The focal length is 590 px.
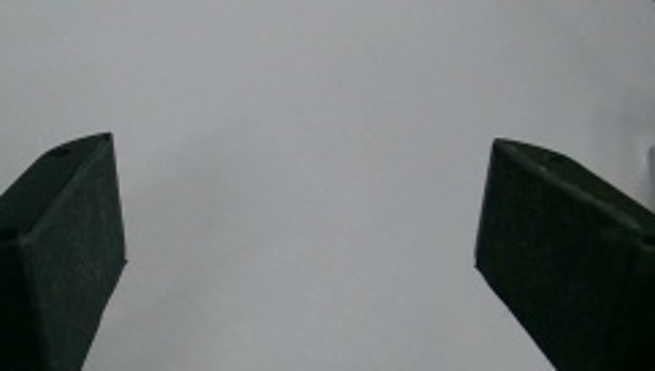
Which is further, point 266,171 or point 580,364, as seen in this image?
point 266,171

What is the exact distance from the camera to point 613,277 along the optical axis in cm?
8.2

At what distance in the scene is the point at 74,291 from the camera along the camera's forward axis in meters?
0.084

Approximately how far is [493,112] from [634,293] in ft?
0.715

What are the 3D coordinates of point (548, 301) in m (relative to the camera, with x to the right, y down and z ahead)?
(0.034, 0.018, 0.096)

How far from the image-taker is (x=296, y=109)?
0.224m

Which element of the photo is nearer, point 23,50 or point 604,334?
point 604,334

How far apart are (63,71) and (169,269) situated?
0.073 metres

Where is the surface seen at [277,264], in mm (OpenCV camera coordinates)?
(-16, 25, 185)

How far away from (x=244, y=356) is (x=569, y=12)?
32.8 centimetres

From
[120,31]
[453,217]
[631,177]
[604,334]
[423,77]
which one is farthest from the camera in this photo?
[631,177]

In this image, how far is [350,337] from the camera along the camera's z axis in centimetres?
18.5

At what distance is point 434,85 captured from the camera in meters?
0.277

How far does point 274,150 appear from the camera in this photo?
0.208 m

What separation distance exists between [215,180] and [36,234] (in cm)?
11.8

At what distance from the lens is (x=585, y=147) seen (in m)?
0.315

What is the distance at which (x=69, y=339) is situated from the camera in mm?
81

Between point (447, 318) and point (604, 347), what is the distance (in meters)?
0.128

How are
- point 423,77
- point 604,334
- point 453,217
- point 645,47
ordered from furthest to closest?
1. point 645,47
2. point 423,77
3. point 453,217
4. point 604,334

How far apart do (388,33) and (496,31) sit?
0.269ft

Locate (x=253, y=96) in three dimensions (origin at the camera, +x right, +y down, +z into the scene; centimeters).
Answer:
(-2.8, -3.3, 21.6)

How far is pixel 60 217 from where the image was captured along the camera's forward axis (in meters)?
0.079

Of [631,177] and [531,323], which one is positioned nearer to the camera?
[531,323]
